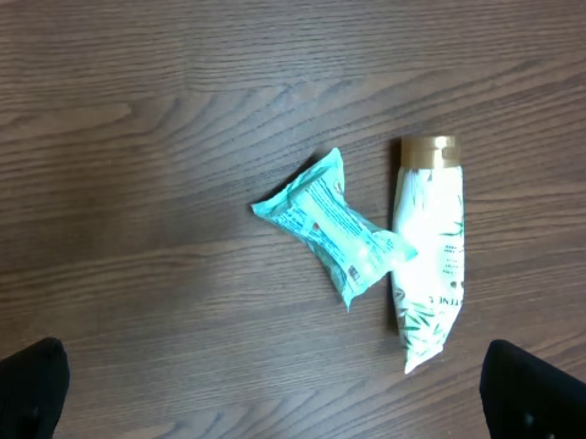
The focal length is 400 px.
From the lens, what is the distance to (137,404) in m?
0.350

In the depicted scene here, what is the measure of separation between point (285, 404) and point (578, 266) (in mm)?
333

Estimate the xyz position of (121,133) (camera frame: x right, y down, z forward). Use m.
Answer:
(-0.140, -0.070, 0.314)

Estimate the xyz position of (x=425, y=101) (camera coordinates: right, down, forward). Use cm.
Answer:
(11.9, -10.6, 36.4)

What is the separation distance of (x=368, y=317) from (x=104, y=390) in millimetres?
251

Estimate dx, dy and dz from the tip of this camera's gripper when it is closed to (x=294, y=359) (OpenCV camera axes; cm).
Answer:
(0.8, 9.8, 28.0)

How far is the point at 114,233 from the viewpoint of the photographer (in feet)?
1.063

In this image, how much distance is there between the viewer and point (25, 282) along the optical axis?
12.39 inches

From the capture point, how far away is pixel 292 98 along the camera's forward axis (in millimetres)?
339

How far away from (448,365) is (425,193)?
19.2cm

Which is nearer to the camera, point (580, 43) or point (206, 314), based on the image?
point (206, 314)

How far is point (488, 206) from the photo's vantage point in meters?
0.393

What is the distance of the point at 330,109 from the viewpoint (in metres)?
0.347

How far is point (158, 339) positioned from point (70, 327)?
7.5 cm

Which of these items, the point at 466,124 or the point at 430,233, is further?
the point at 466,124

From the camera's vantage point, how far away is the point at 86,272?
324 millimetres

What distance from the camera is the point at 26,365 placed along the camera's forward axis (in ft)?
0.254

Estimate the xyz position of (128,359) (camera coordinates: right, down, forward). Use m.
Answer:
(-0.146, 0.124, 0.343)

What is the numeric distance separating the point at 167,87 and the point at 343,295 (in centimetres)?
22.8

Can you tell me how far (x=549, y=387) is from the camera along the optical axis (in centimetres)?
7.3

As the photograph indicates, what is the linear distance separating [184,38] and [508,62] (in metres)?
0.292

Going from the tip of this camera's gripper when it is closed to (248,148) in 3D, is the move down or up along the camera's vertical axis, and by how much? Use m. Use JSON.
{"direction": "up", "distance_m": 0.095}

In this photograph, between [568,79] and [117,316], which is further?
[568,79]

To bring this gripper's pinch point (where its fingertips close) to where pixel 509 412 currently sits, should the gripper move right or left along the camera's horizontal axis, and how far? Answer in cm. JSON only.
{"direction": "right", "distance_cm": 5.1}

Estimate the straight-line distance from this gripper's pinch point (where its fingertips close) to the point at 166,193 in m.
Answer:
0.260
